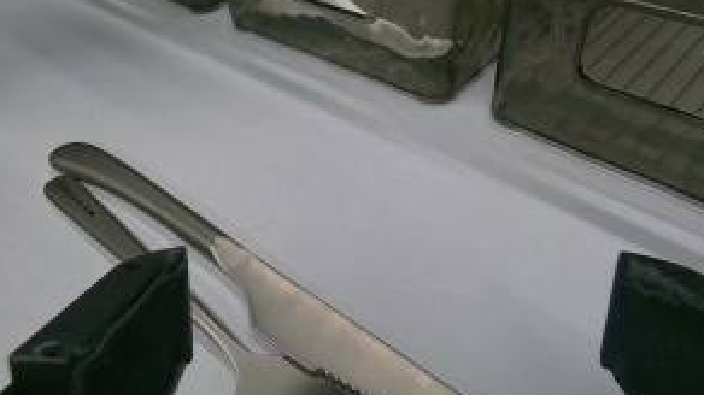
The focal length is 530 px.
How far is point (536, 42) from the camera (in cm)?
19.1
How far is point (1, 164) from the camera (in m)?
0.23
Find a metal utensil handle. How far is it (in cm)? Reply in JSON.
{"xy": [80, 157], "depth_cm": 22.6}
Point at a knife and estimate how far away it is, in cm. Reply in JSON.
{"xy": [336, 350], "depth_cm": 15.6}
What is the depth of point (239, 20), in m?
0.30
